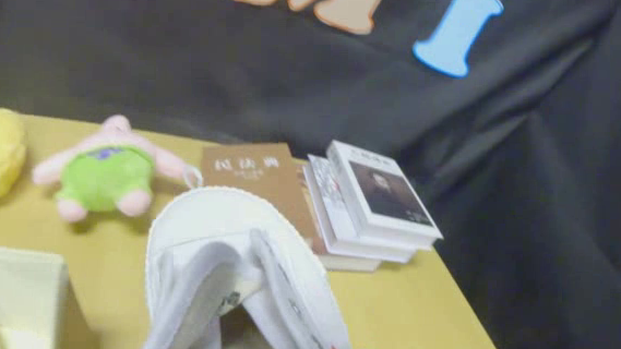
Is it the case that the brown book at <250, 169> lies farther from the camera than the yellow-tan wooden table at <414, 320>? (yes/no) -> Yes
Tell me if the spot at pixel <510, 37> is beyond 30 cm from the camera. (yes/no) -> Yes
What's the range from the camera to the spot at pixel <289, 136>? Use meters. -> Around 0.961 m
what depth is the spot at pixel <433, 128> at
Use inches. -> Around 39.6 in
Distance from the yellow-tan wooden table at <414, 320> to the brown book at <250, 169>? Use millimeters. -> Around 420 mm
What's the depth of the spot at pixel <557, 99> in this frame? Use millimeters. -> Around 964 mm
